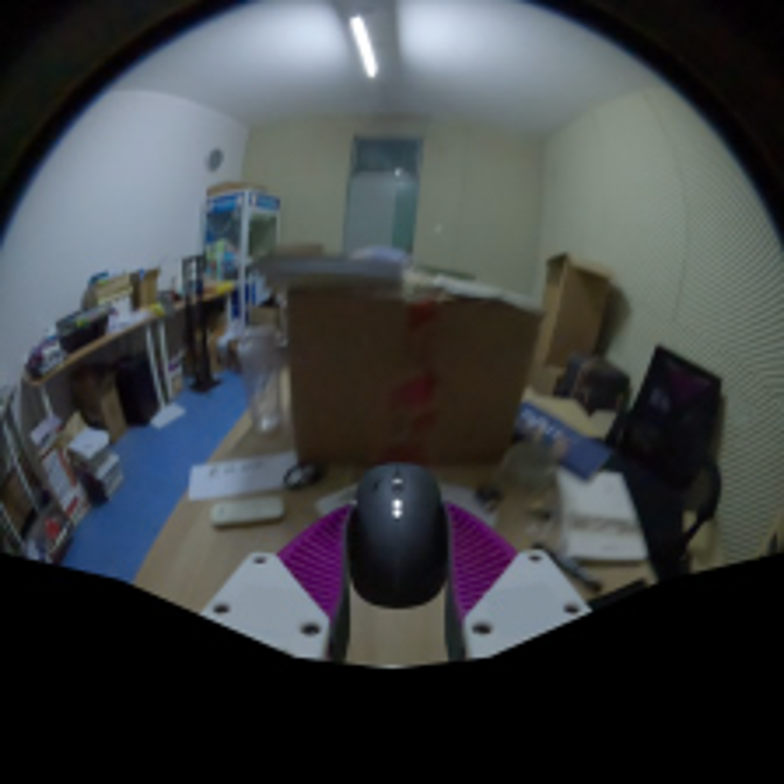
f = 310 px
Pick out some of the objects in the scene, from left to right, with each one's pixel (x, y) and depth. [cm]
brown cardboard box: [145, 285]; 168.8 cm
white paper sheet: [253, 474]; 49.3 cm
white power strip: [260, 509]; 40.8 cm
clear plastic cup: [260, 351]; 53.3 cm
brown cardboard box: [372, 376]; 46.7 cm
clear plastic cup: [530, 467]; 50.2 cm
brown cardboard box: [575, 299]; 173.7 cm
blue book: [582, 456]; 56.3 cm
white paper stack: [600, 519]; 40.3 cm

